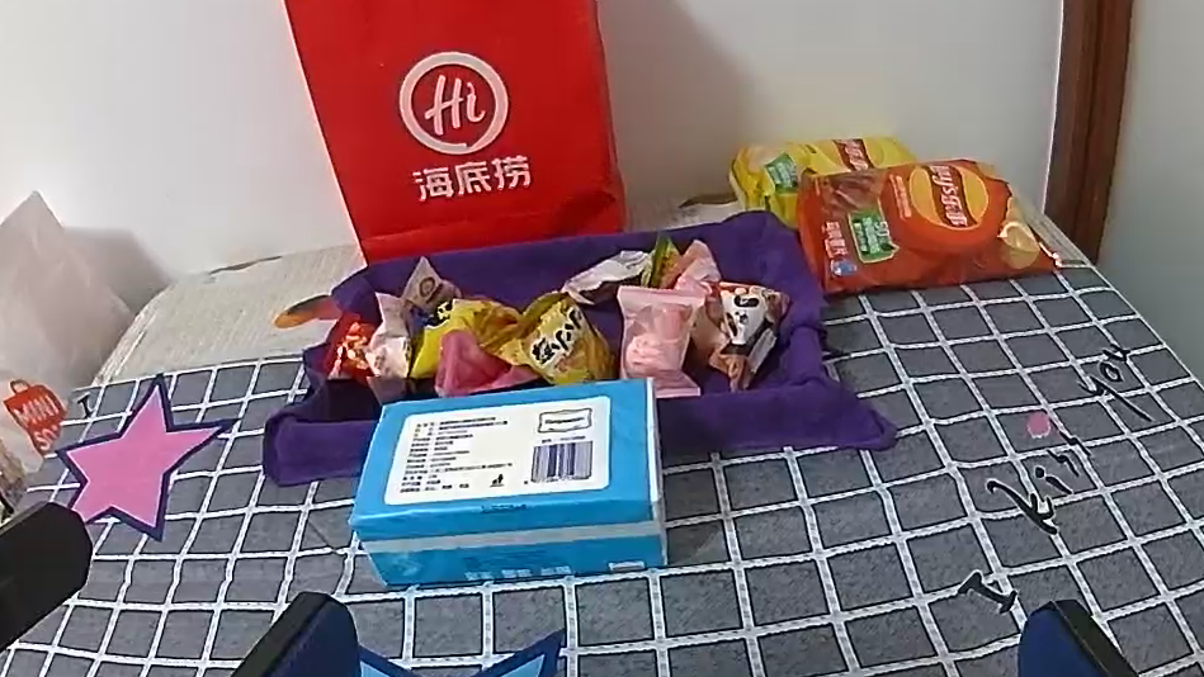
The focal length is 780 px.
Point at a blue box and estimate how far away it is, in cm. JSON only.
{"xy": [500, 486], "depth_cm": 36.4}
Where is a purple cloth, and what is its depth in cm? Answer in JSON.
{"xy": [789, 405], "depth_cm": 43.6}
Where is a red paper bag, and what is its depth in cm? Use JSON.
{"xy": [452, 62], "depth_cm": 52.0}
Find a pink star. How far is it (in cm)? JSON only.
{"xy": [119, 468], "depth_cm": 47.5}
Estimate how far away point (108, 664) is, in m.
0.339
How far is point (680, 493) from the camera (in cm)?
42.9
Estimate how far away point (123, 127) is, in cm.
60.3
